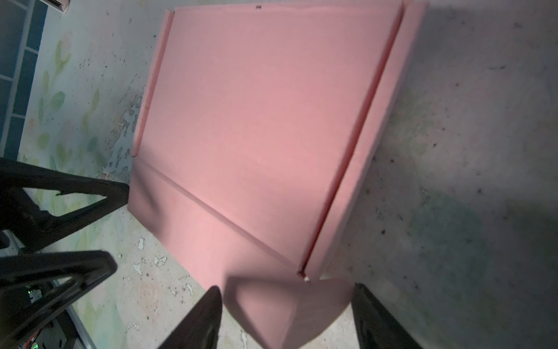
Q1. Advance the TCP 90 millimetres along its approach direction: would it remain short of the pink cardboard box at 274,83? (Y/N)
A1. N.

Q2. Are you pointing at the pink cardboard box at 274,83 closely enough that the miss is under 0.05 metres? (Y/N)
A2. N.

